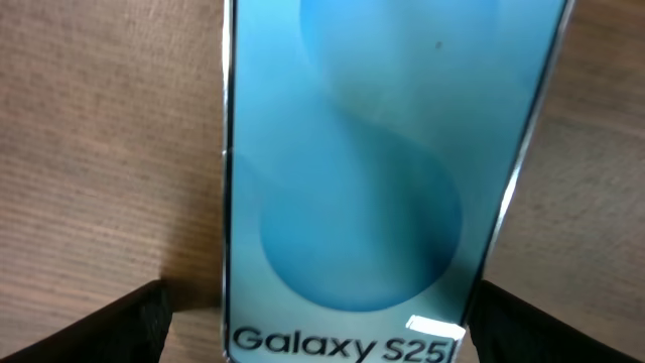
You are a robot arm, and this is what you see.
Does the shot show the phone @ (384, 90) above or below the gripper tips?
above
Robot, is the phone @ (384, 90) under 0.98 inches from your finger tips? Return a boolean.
false
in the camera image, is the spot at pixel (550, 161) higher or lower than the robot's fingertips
higher
